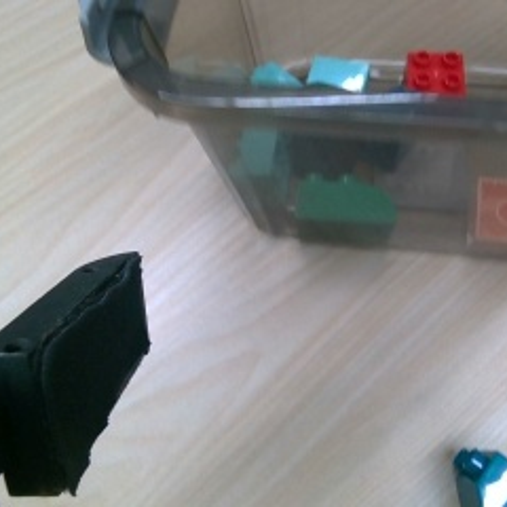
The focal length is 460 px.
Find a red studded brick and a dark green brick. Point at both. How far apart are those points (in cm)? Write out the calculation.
Red studded brick: at (434, 70), depth ≈ 26.2 cm
Dark green brick: at (341, 199), depth ≈ 19.5 cm
Gap across the image ≈ 10.1 cm
Depth gap = 26.2 − 19.5 = 6.7 cm
Total distance = √(gap across the image² + depth gap²) = √(10.1² + 6.7²) = 12.1 cm
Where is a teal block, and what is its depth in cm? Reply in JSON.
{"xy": [497, 480], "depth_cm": 17.3}
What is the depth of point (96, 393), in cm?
7.5
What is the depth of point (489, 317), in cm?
22.9
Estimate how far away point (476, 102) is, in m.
0.122
